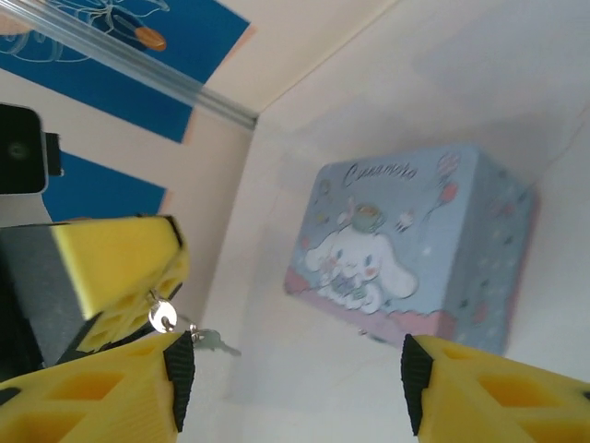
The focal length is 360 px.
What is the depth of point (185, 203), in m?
0.796
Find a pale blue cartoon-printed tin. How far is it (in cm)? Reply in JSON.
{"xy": [412, 242], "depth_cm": 22.8}
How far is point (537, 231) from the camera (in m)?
0.238
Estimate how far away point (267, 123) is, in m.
0.762
